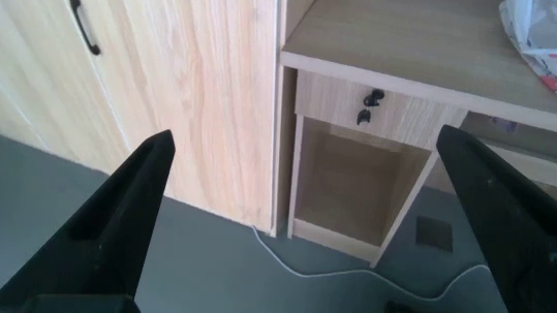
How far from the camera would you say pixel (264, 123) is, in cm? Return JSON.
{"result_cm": 69.7}
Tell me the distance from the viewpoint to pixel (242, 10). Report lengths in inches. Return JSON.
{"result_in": 21.0}
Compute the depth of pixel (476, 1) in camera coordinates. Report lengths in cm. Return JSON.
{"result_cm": 70.0}
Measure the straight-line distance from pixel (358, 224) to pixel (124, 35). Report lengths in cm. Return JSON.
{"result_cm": 77.0}
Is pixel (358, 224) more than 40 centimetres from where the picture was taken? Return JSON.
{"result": true}
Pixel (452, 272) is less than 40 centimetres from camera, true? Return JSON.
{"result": false}
